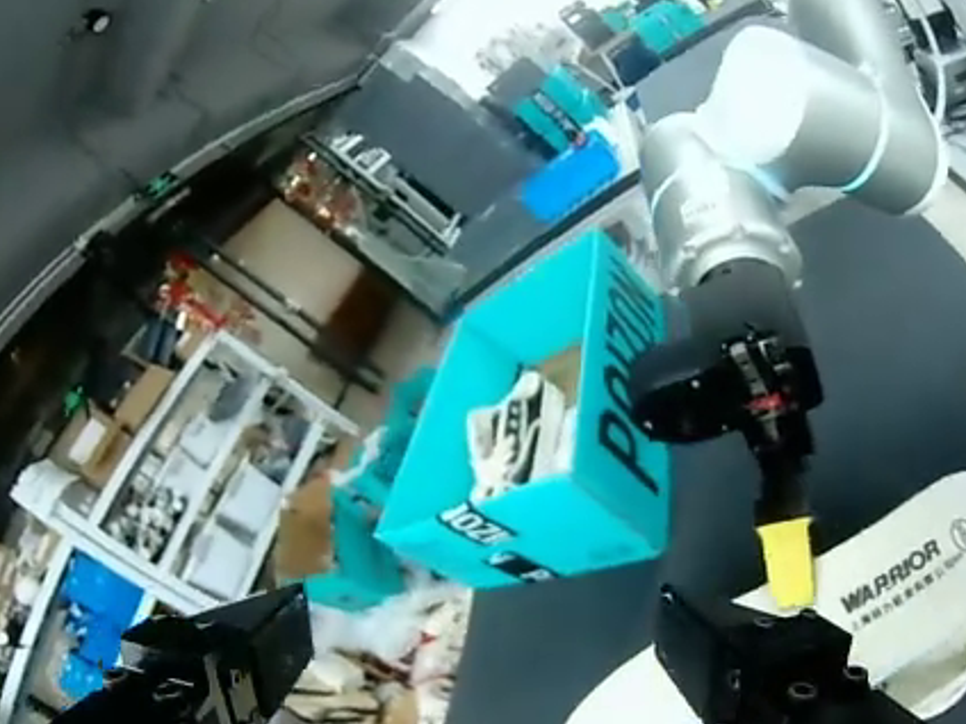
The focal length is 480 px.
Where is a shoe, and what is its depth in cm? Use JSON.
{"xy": [516, 431], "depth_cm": 59.6}
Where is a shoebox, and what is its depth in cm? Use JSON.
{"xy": [550, 328], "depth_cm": 74.1}
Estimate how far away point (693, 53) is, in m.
1.378
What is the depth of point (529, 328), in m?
0.750
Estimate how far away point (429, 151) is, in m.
1.544
